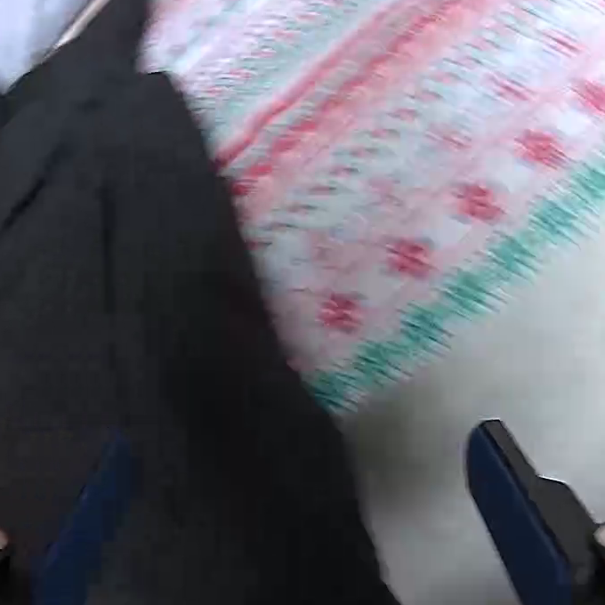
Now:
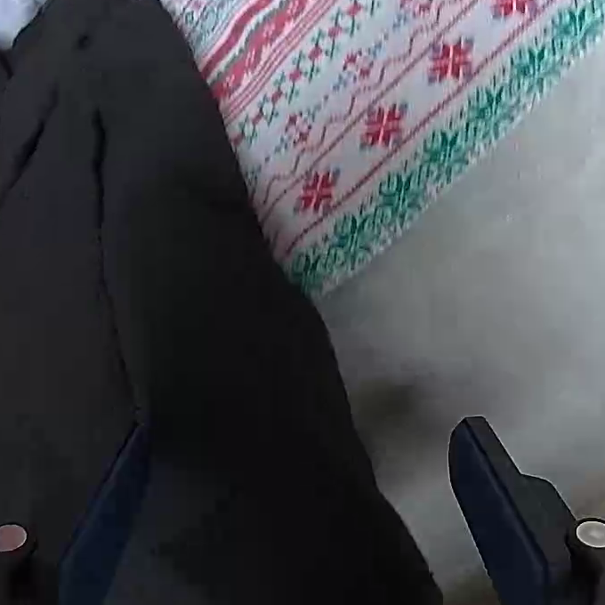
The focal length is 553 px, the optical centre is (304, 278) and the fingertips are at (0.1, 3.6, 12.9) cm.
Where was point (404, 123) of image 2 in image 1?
[426, 256]
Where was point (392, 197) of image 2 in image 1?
[414, 327]
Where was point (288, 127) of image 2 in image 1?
[307, 241]
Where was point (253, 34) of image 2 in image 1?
[271, 135]
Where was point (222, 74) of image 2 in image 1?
[237, 171]
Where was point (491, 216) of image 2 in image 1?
[505, 353]
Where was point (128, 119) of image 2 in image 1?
[139, 200]
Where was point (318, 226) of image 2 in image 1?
[336, 345]
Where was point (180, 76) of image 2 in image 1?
[191, 164]
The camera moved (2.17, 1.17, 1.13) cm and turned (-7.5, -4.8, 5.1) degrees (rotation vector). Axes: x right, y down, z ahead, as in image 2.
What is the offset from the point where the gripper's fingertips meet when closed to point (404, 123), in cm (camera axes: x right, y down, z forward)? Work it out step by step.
Match in image 1: (426, 256)
Lens distortion: small
Without the rotation = (426, 256) rotated by (7.5, 4.8, -5.1) degrees = (472, 168)
Shift in x = 472 - 404 = 68 px
Pixels from centre = 472 - 304 = 168 px
Depth = (focal length * move right - pixels from centre * move ahead) / shift = (553 * 2.17 - 168 * 1.13) / 68 = (1200.01 - 189.84) / 68 = 1010.17 / 68 = 14.9 cm
Right of the camera ≈ 2.8 cm
Down from the camera ≈ -4.3 cm
From the fingertips = (right, down, depth) - fingertips = (2.8, -4.3, 14.9) - (0.1, 3.6, 12.9) = (2.7, -7.9, 2.0) cm
Between the fingers? no
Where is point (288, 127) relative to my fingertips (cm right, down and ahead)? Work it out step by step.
Match in image 1: (307, 241)
Lens distortion: small
Without the rotation = (307, 241) rotated by (7.5, 4.8, -5.1) degrees = (347, 165)
Shift in x = 347 - 288 = 59 px
Pixels from centre = 347 - 304 = 43 px
Depth = (focal length * move right - pixels from centre * move ahead) / shift = (553 * 2.17 - 43 * 1.13) / 59 = (1200.01 - 48.59) / 59 = 1151.42 / 59 = 19.5 cm
Right of the camera ≈ -0.6 cm
Down from the camera ≈ -5.5 cm
From the fingertips = (right, down, depth) - fingertips = (-0.6, -5.5, 19.5) - (0.1, 3.6, 12.9) = (-0.7, -9.1, 6.6) cm
Between the fingers? no
